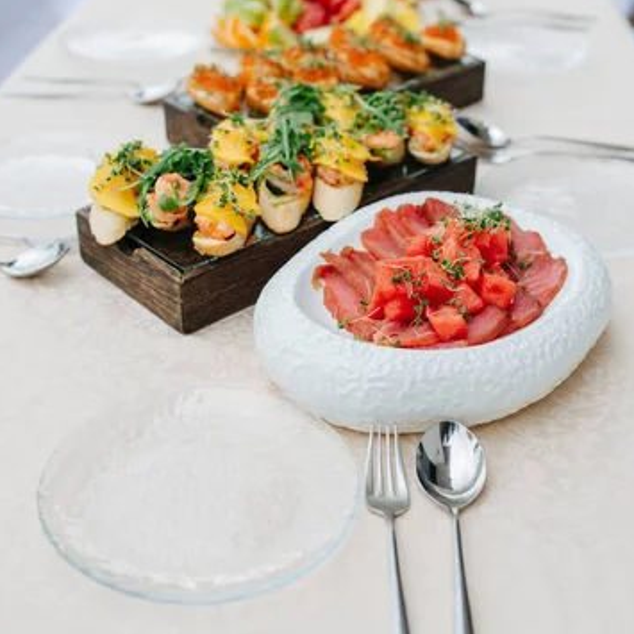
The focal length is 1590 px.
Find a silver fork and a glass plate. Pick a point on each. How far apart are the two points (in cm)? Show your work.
Silver fork: at (393, 506), depth ~ 97.8 cm
Glass plate: at (199, 495), depth ~ 96.3 cm
Difference across the image ~ 11.9 cm
Depth difference = 97.8 - 96.3 = 1.5 cm
Total distance = sqrt(difference across the image**2 + depth difference**2) = sqrt(11.9**2 + 1.5**2) = 12.0 cm
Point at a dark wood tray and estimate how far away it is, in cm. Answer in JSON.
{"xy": [241, 272], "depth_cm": 115.4}
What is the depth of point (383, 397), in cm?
100.9
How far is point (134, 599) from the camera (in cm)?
92.0
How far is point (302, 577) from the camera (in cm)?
93.9
